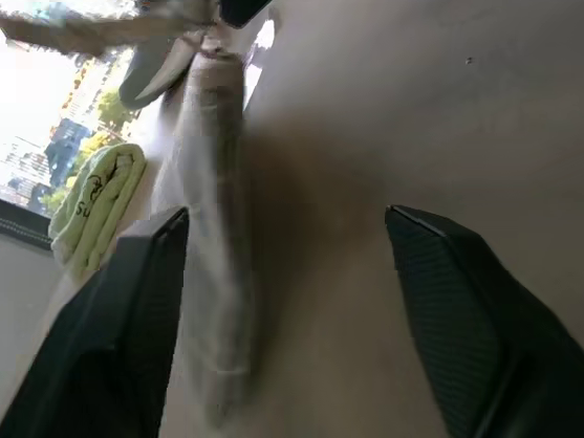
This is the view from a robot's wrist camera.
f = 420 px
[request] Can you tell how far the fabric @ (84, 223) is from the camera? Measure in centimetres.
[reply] 40.0
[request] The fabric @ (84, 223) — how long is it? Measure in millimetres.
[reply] 133
